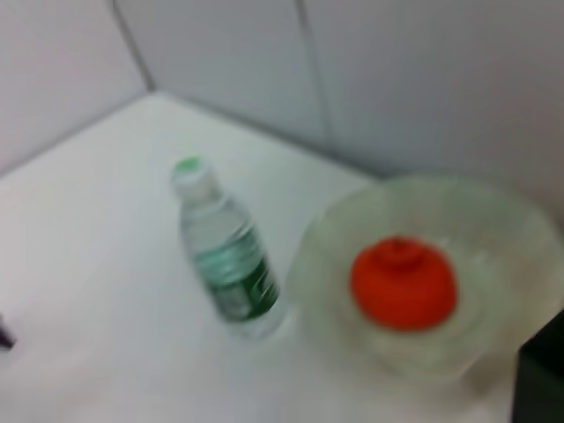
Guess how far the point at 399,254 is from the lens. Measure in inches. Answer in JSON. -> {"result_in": 16.5}
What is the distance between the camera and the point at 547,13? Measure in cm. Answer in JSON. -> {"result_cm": 37.9}
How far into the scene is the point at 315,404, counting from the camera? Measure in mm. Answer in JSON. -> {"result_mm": 415}
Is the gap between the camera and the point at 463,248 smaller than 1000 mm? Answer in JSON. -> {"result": true}
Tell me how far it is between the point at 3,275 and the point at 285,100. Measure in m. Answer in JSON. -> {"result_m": 0.389}
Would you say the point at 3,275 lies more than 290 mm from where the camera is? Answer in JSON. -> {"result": true}
